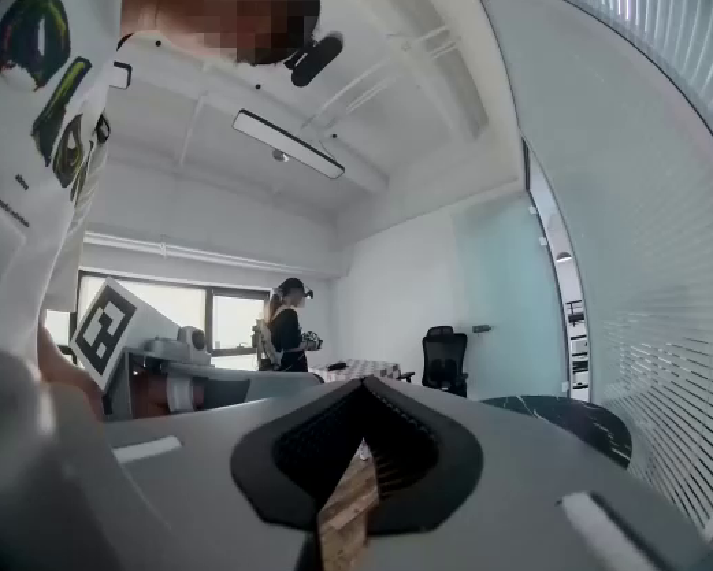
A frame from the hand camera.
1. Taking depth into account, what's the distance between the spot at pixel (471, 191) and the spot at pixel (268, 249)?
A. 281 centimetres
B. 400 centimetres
A
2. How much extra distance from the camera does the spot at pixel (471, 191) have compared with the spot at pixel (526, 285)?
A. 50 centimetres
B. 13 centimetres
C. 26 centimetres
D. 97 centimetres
A
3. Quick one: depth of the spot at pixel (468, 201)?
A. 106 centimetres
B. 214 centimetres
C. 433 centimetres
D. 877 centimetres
B
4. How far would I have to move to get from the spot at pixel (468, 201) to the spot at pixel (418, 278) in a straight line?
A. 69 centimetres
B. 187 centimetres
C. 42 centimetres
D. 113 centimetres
D
